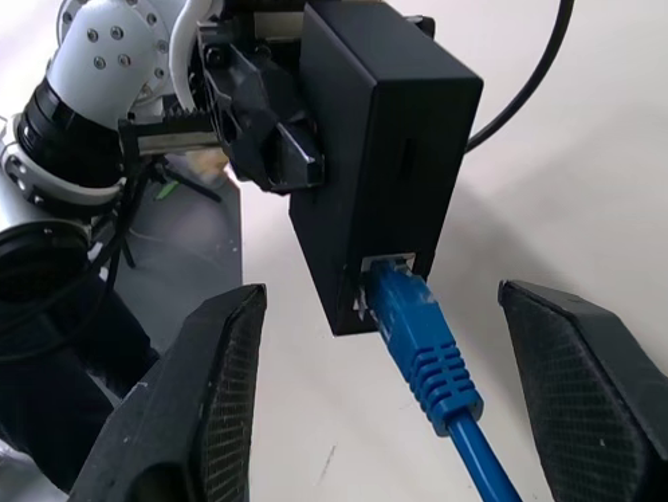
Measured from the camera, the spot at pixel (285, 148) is 129 mm away.
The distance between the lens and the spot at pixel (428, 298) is 115 mm.
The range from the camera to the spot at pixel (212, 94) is 160 mm.
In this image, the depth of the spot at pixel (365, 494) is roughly 230 mm.
